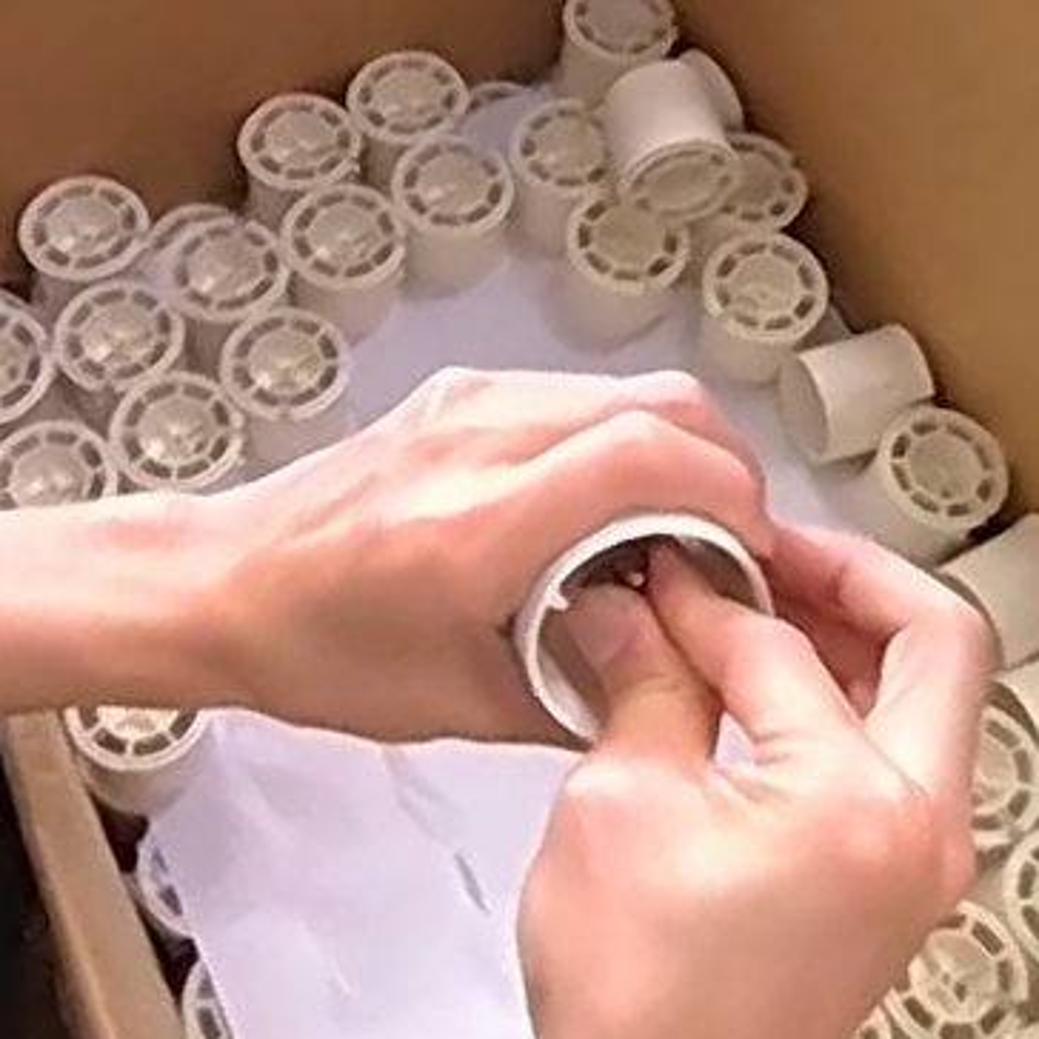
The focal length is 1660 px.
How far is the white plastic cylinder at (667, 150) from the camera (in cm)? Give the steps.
Endpoints: (681, 57), (682, 225)
Physical size ≈ 7.6 cm
Size in the image = sqrt((682 - 681)^2 + (225 - 57)^2) = 168 px
Distance from the camera = focal length * physical size / size in the image = 1660 * 7.6 / 168 = 75.1 cm
